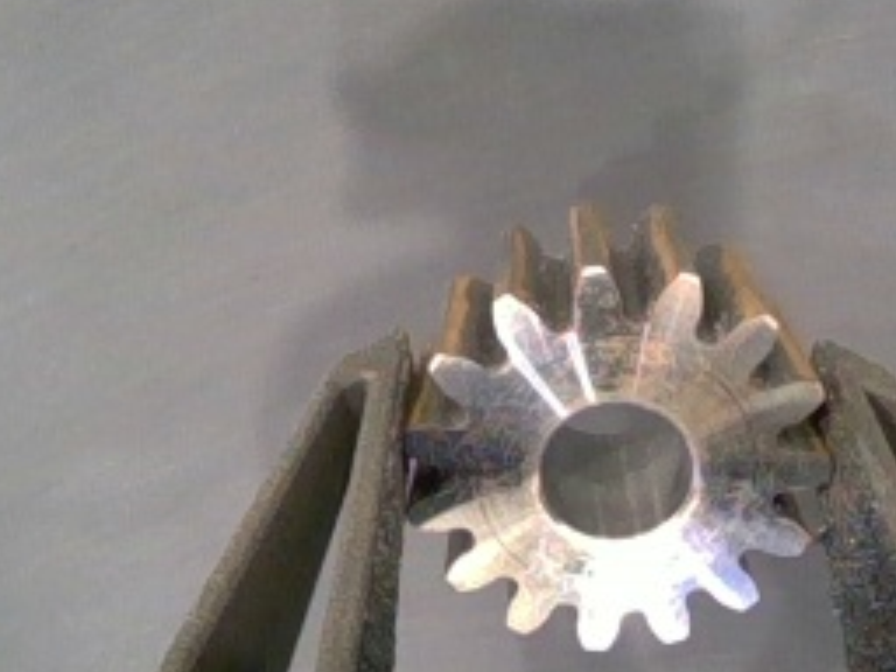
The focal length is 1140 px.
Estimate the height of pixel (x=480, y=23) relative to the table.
0 millimetres

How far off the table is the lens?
184 millimetres

